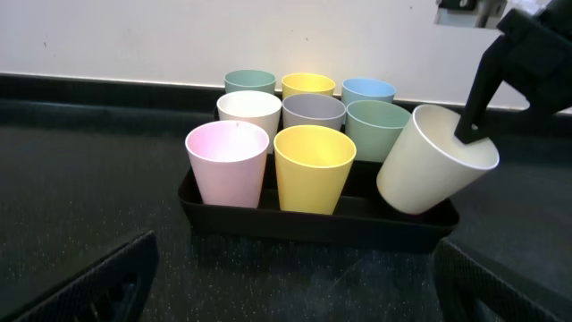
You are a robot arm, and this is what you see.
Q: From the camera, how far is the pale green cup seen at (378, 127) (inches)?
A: It's roughly 12.2 inches from the lens.
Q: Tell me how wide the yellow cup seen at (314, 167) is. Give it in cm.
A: My estimate is 6.6 centimeters.
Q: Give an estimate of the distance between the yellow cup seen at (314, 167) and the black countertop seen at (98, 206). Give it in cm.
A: The distance is about 24.6 centimeters.
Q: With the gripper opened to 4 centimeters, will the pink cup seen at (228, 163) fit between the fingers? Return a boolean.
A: False
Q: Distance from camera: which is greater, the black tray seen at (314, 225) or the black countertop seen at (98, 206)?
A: The black countertop is the more distant one.
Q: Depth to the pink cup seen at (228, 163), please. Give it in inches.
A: Estimated at 9.4 inches.
